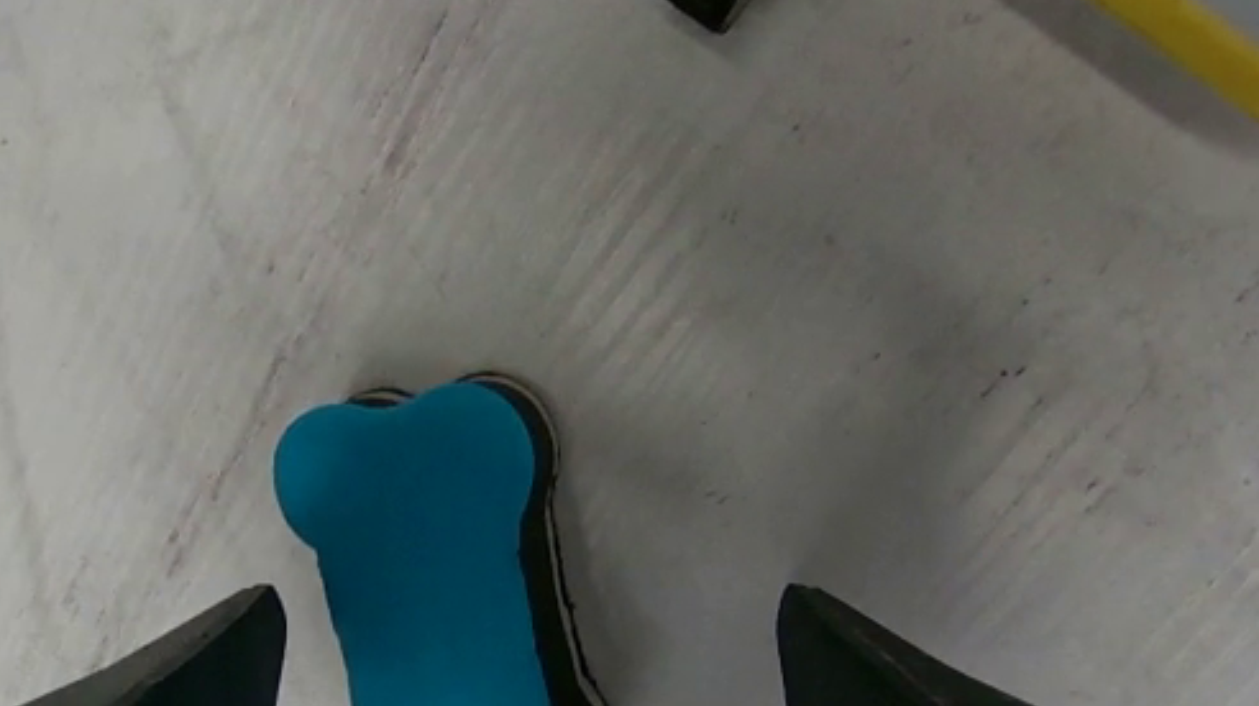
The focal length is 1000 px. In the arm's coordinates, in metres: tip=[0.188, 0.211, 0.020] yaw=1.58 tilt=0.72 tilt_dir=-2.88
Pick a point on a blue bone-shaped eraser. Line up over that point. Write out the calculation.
Blue bone-shaped eraser: at (443, 627)
Going straight down, the gripper lands at: (526, 617)
Offset right in the picture ≈ -0.012 m
Offset up in the picture ≈ -0.001 m
Picture right, in the arm's axes = (cos(yaw), sin(yaw)) = (cos(1.58), sin(1.58)) = (-0.009, 1.000)
Picture up, in the arm's axes = (-sin(yaw), cos(yaw)) = (-1.000, -0.009)
Move = offset right × picture right + offset up × picture up = -0.012 × (-0.009, 1.000) + (-0.001) × (-1.000, -0.009) = (0.001, -0.012) m
Goal = tip + move = (0.188, 0.211) + (0.001, -0.012) = (0.189, 0.199) m
Distance to move = √(0.001² + (-0.012)²) = 0.012 m
Lined up to begin with (within 0.02 m)? 0.012 < 0.02, so yes
